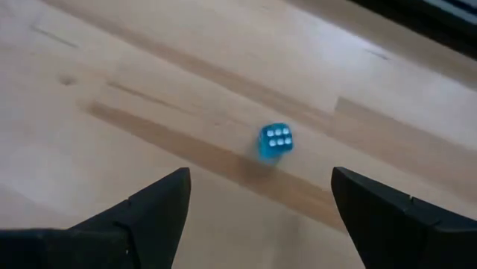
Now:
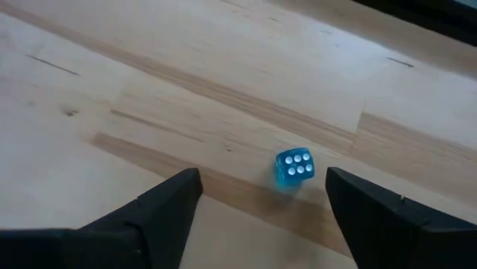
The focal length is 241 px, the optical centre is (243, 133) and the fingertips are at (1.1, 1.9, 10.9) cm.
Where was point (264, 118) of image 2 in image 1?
[252, 98]
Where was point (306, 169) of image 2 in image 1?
[285, 142]
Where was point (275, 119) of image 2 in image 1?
[261, 99]
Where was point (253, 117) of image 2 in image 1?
[240, 95]
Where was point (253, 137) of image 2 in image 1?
[241, 114]
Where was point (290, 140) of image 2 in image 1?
[273, 118]
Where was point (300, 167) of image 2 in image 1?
[280, 140]
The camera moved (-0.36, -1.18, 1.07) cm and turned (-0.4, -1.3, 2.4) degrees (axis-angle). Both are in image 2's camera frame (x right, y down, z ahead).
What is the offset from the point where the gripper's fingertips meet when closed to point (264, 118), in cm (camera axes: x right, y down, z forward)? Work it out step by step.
Match in image 1: (252, 98)
Lens distortion: small
Corrected for the turn = (252, 98) rotated by (0.4, 1.3, -2.4) degrees = (256, 96)
Shift in y = 96 - 118 = -22 px
Pixels from centre = 96 - 133 = -37 px
Depth = (focal length * move down - pixels from centre * move ahead) / shift = (241 * (-1.18) - (-37) * 1.07) / (-22) = (-284.38 - (-39.59)) / (-22) = -244.79 / (-22) = 11.1 cm
Right of the camera = (x - centre x) * depth / focal length = (264 - 243) * 11.1 / 241 = 1.0 cm
Down from the camera = (y - centre y) * depth / focal length = (118 - 133) * 11.1 / 241 = -0.7 cm
Offset = (right, down, depth) - fingertips = (1.0, -0.7, 11.1) - (1.1, 1.9, 10.9) = (-0.1, -2.6, 0.2) cm
Between the fingers? no
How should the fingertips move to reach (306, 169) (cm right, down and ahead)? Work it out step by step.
Match in image 1: (285, 142)
Lens distortion: small
Corrected for the turn = (285, 142) rotated by (0.4, 1.3, -2.4) degrees = (291, 138)
Shift in y = 138 - 169 = -31 px
Pixels from centre = 138 - 133 = 5 px
Depth = (focal length * move down - pixels from centre * move ahead) / shift = (241 * (-1.18) - 5 * 1.07) / (-31) = (-284.38 - 5.35) / (-31) = -289.73 / (-31) = 9.3 cm
Right of the camera = (x - centre x) * depth / focal length = (306 - 243) * 9.3 / 241 = 2.4 cm
Down from the camera = (y - centre y) * depth / focal length = (169 - 133) * 9.3 / 241 = 1.4 cm
Offset = (right, down, depth) - fingertips = (2.4, 1.4, 9.3) - (1.1, 1.9, 10.9) = (1.3, -0.5, -1.6) cm
Between the fingers? maybe
